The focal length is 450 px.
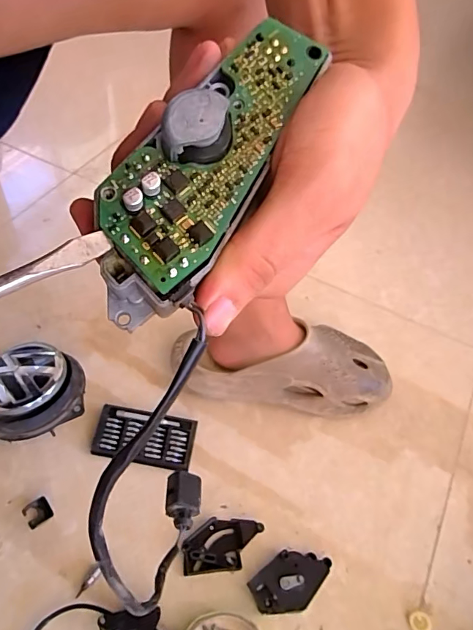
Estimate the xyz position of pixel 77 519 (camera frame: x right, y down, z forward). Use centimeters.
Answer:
(-18.4, 23.6, 49.5)

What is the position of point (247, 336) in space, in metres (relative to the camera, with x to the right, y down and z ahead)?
(0.012, 0.028, 0.551)

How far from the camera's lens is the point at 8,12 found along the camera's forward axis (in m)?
0.29

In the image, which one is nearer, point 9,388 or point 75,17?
point 75,17

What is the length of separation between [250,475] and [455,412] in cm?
30.8

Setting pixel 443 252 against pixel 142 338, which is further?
pixel 443 252

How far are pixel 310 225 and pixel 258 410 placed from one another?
50.0cm

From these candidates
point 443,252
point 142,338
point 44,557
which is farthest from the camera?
point 443,252

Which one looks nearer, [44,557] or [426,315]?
[44,557]

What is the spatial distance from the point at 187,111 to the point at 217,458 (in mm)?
490

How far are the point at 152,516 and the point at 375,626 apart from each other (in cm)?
26.2

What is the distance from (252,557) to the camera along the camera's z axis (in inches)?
19.68

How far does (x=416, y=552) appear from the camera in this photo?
52.5 centimetres

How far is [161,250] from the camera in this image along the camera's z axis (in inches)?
5.57

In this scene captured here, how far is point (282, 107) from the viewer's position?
16.0 cm

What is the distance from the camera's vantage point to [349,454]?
1.929 feet

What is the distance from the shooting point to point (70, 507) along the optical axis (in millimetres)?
501

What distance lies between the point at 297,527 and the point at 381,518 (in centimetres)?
10.2

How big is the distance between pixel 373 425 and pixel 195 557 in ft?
0.95

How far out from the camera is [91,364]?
0.62m

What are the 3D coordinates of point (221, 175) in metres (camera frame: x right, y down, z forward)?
(-0.005, -0.046, 0.151)

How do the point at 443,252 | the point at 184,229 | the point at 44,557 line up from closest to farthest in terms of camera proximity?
the point at 184,229 → the point at 44,557 → the point at 443,252

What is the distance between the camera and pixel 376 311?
0.76 m
